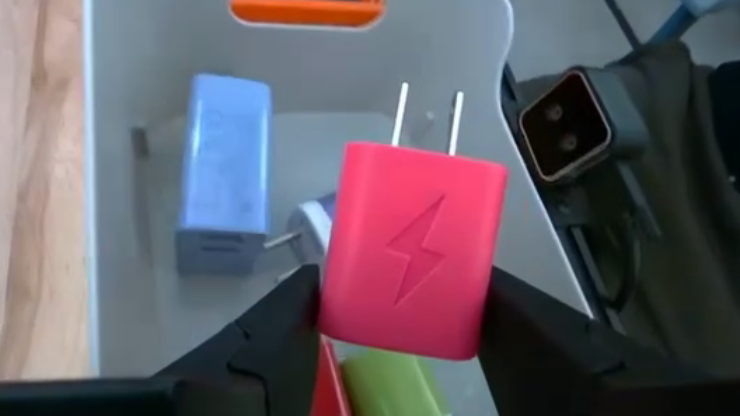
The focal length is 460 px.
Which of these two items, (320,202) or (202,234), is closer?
(202,234)

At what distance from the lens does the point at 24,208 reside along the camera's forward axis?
0.156 metres

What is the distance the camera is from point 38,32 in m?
0.185

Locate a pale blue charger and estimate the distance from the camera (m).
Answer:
(223,171), 0.140 m

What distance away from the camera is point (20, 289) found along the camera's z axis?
14.6 cm

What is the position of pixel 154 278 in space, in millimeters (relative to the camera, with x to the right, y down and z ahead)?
(-78, 25, 160)

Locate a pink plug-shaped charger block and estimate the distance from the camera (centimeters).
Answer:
(409, 251), 8.8 centimeters

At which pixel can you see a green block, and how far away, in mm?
(398, 398), 146 mm

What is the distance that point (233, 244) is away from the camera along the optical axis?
0.143 m

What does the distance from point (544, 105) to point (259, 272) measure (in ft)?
0.530

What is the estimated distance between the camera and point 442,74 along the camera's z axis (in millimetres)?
187

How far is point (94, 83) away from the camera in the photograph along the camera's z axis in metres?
0.105

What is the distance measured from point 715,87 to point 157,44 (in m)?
0.655

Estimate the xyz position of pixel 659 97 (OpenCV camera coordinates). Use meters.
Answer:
(0.356, -0.137, 0.569)

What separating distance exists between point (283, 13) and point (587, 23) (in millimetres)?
2157

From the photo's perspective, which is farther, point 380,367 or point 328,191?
point 328,191

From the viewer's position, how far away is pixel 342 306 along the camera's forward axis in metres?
0.088

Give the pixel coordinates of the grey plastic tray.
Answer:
(108,223)

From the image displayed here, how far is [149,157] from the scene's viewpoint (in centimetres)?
17.8

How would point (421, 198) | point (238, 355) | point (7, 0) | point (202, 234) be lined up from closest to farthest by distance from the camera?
point (238, 355), point (421, 198), point (202, 234), point (7, 0)

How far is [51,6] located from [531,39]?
1.832m
